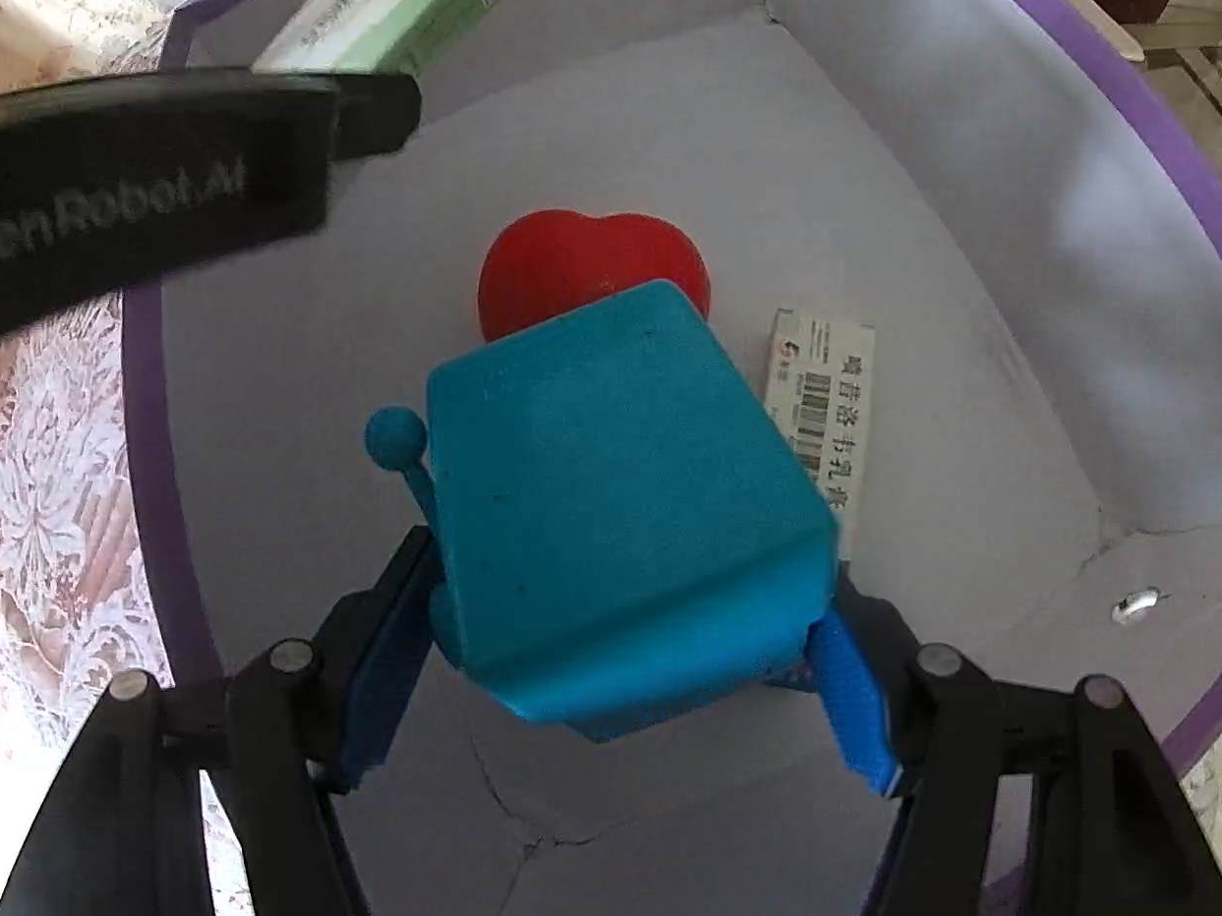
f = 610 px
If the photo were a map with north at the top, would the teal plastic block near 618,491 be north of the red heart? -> no
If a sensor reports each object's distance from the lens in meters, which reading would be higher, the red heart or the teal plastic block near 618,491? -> the red heart
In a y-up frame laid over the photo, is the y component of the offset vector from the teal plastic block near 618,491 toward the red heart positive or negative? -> positive
